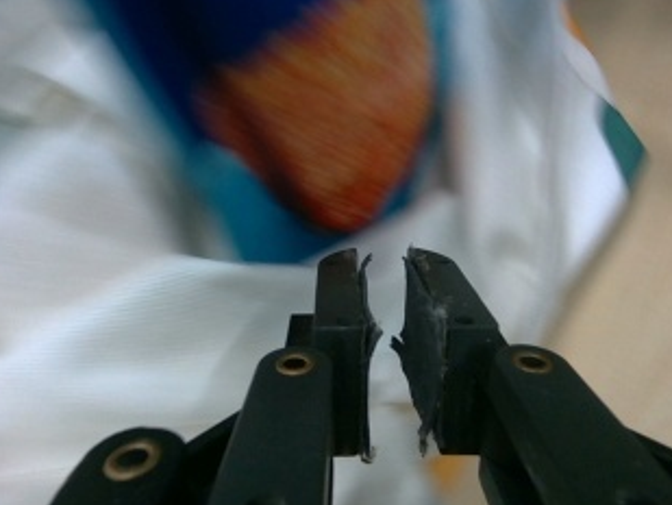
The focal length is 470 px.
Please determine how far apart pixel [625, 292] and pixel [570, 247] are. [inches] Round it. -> 1 inch
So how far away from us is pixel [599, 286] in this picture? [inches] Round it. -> 7 inches
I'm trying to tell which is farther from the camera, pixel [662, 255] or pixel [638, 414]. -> Pixel [662, 255]
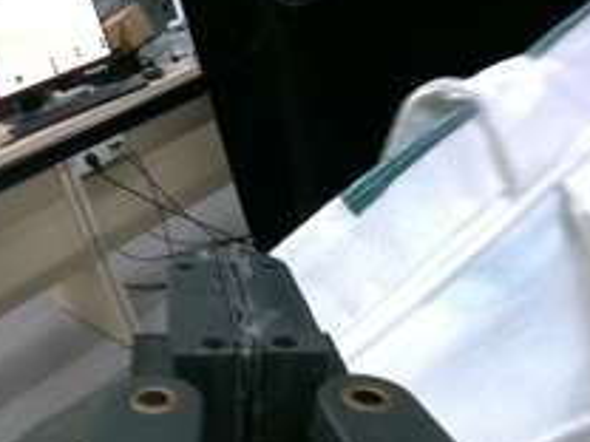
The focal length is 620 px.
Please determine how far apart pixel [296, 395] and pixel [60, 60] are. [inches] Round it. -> 86 inches
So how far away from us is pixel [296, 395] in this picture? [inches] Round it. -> 3 inches
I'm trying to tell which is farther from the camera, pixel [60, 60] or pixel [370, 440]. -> Pixel [60, 60]
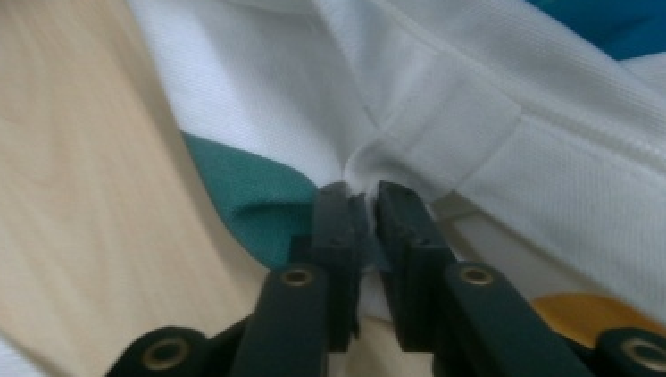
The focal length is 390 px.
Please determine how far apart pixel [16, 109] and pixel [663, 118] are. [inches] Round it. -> 8 inches
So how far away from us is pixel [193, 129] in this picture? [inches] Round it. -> 4 inches
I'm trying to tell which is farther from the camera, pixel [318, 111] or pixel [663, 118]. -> Pixel [318, 111]
